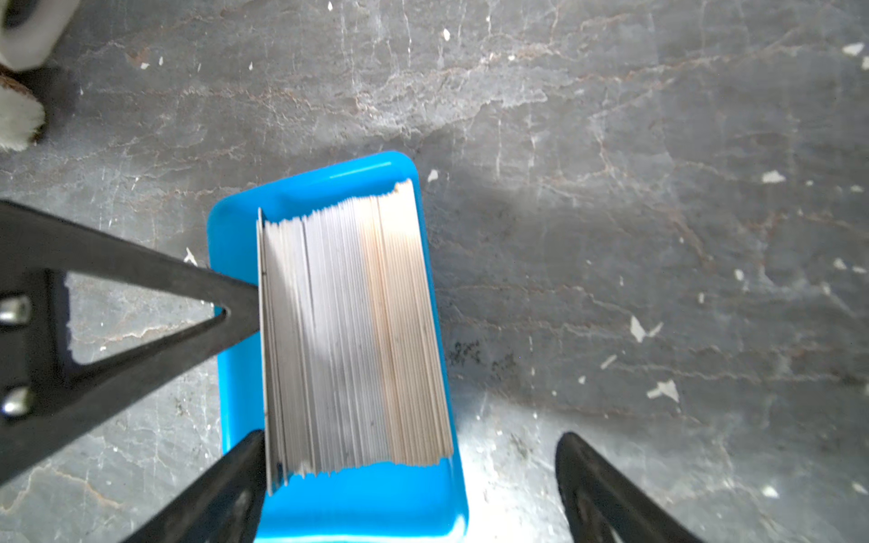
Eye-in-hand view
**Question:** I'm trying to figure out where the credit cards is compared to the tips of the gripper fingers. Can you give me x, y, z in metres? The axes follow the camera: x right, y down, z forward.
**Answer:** -0.021, -0.032, 0.011

